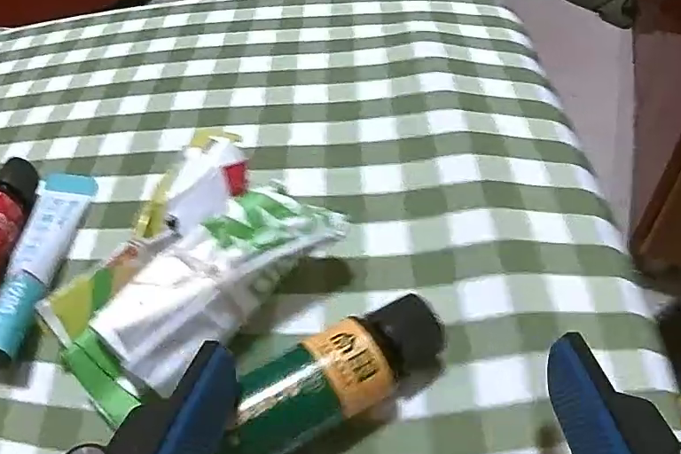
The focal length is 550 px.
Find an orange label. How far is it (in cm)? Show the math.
Location: (355, 366)
Edges: (329, 328), (375, 402)
Size in the image = sqrt((375 - 329)**2 + (402 - 328)**2) = 87 px
Real size ~ 2.2 cm
Depth = focal length * real size / size in the image = 550 * 2.2 / 87 = 13.9 cm
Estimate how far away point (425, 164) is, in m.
0.20
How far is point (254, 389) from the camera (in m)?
0.12
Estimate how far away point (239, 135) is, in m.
0.22
